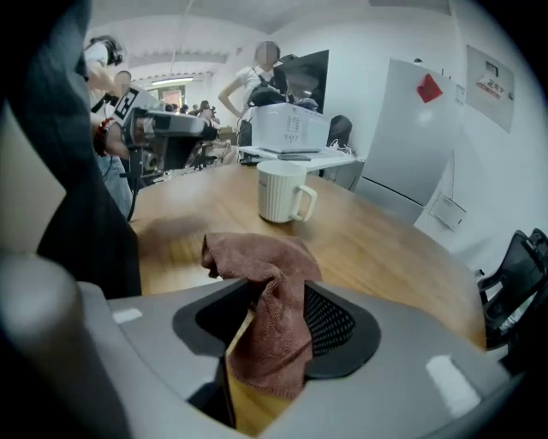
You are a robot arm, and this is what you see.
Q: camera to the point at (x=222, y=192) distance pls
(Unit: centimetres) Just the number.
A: 32.9
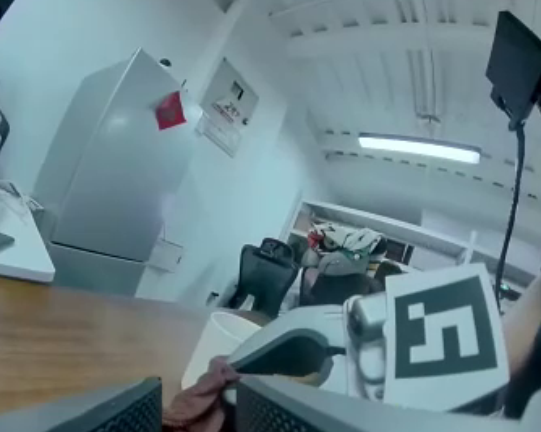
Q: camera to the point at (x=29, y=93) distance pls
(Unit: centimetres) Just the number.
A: 78.8
